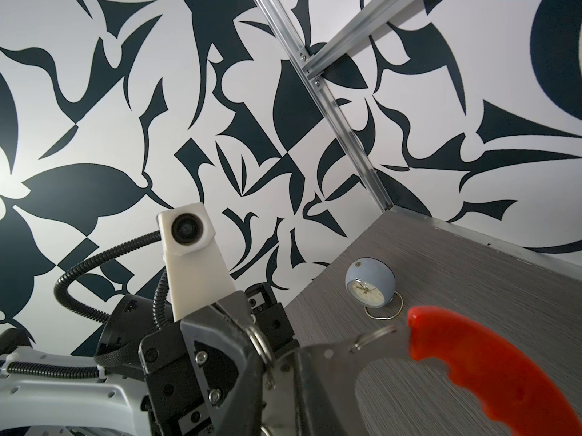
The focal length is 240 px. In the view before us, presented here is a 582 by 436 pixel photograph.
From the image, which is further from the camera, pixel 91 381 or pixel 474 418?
pixel 474 418

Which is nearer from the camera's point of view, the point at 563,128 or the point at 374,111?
the point at 563,128

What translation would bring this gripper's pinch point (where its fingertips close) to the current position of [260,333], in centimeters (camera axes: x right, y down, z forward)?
(-0.8, -0.2, 1.7)

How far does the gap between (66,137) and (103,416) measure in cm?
52.5

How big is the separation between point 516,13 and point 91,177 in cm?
73.2

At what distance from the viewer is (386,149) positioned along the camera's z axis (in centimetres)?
58.2

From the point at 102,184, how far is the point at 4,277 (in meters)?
0.299

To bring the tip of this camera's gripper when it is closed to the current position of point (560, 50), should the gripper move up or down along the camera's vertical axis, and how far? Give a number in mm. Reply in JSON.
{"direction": "up", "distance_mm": 199}

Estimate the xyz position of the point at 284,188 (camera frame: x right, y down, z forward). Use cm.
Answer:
(-2.0, -7.6, 66.9)

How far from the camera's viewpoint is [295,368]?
8.1 centimetres

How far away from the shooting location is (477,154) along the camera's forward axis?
39.4 centimetres

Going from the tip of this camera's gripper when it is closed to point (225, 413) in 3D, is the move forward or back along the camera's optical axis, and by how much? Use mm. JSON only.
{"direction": "back", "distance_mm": 31}

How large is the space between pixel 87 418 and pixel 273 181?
0.529 meters

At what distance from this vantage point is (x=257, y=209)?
66.2cm

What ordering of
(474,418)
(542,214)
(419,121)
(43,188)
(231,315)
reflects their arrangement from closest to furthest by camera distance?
(231,315), (474,418), (542,214), (419,121), (43,188)

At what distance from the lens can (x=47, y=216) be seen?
0.523m

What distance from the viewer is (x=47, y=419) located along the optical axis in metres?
0.238

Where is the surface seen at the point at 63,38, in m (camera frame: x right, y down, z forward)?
(-0.449, -0.333, 0.463)

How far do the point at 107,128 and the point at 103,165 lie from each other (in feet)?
0.255

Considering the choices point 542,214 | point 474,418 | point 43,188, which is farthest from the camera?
point 43,188

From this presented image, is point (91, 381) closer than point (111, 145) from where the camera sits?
Yes

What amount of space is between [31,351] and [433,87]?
615 millimetres

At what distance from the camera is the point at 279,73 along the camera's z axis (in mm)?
596

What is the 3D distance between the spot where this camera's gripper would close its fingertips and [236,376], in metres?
0.069

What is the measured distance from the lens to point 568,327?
12.43 inches

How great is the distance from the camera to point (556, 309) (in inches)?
13.14

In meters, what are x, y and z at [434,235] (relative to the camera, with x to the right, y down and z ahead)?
(0.304, 0.035, 0.538)
